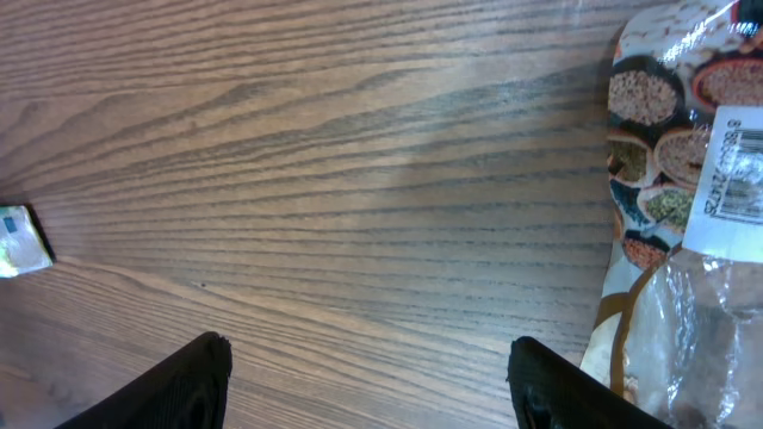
<question>how about the white barcode sticker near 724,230, up or down from the gripper's centerline in the gripper cam?</question>
<answer>Shift up, then it points at the white barcode sticker.</answer>
<question>On which side, left or right, of the fingers is the packet near 25,256?</question>
<answer>The answer is left.</answer>
<question>Determine if the end effector, advanced 4 cm along its pointing direction, would still be short of the white barcode sticker. Answer yes or no.</question>
<answer>no</answer>
<question>Does the TCP fall short of the packet near 25,256 after 33 cm along its heading? Answer yes or no.</question>
<answer>no</answer>
<question>What lateral offset do the fingertips have to make up to be aligned with the white barcode sticker?</question>
<answer>It's 9.2 cm to the right.</answer>
